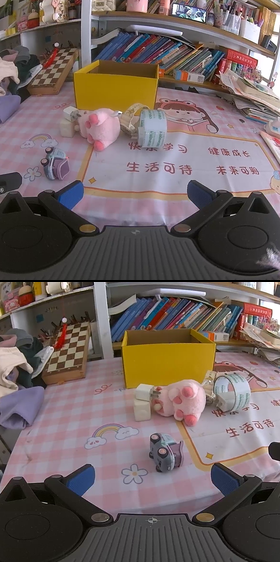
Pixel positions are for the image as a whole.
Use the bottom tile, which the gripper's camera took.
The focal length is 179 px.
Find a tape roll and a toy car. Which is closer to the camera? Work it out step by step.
Tape roll: at (233, 393), depth ≈ 32.8 cm
Toy car: at (165, 456), depth ≈ 24.4 cm
Compare the depths: 24.4 < 32.8
Closer: toy car
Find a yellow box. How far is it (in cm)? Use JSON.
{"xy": [169, 362], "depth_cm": 42.6}
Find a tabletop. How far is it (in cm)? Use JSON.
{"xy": [61, 424], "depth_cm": 36.2}
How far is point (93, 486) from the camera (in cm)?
24.8
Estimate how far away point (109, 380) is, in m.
0.505
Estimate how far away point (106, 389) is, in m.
0.467
